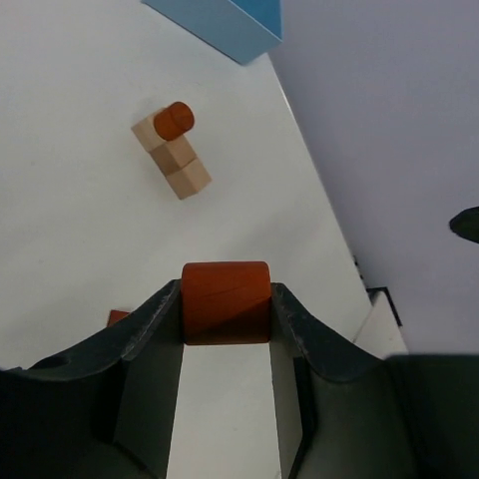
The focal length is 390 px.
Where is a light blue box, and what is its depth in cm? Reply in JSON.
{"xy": [222, 21], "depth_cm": 46.2}
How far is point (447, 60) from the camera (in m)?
0.519
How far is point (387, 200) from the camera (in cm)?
66.2
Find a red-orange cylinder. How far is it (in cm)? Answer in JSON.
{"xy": [225, 302], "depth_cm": 12.3}
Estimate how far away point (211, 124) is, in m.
0.480
